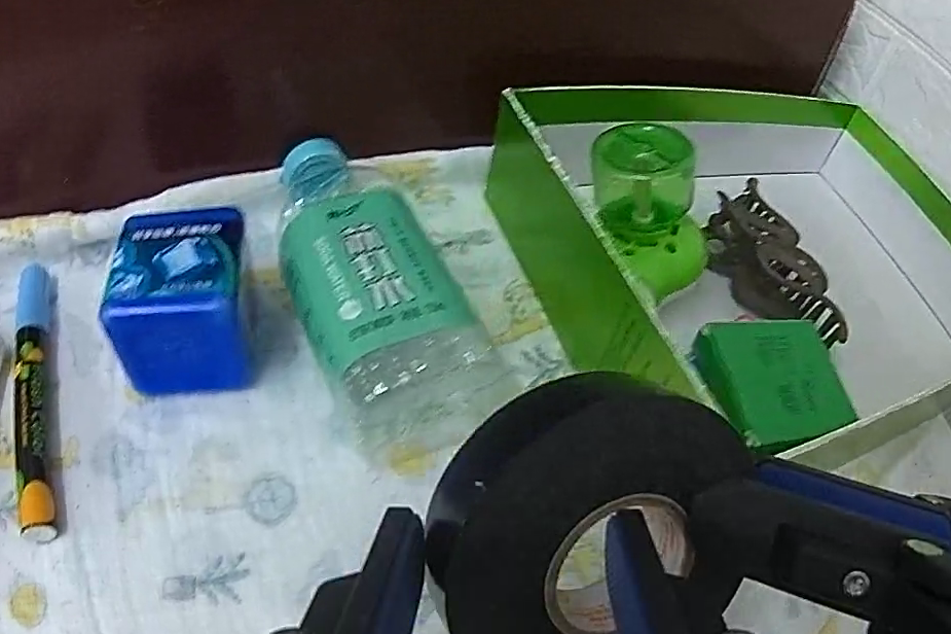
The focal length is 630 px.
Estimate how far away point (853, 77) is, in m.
0.37
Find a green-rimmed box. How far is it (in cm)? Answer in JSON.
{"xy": [938, 315], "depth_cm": 36.0}
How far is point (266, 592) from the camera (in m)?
0.19
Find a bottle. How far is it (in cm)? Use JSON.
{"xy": [412, 366], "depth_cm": 19.6}
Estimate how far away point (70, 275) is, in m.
0.25
